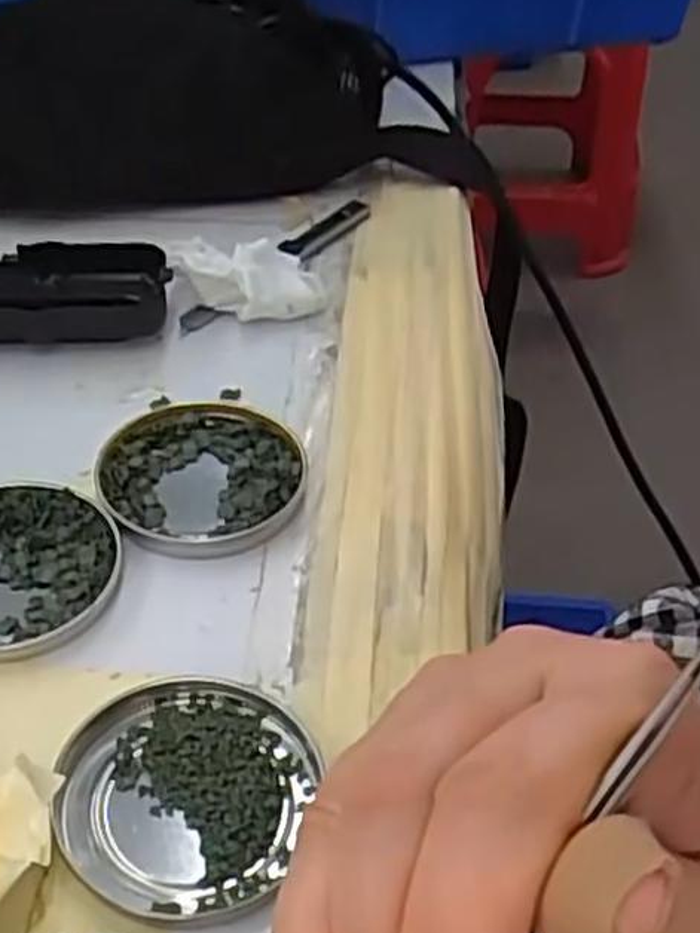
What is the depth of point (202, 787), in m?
0.31
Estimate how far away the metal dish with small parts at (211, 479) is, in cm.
40.3
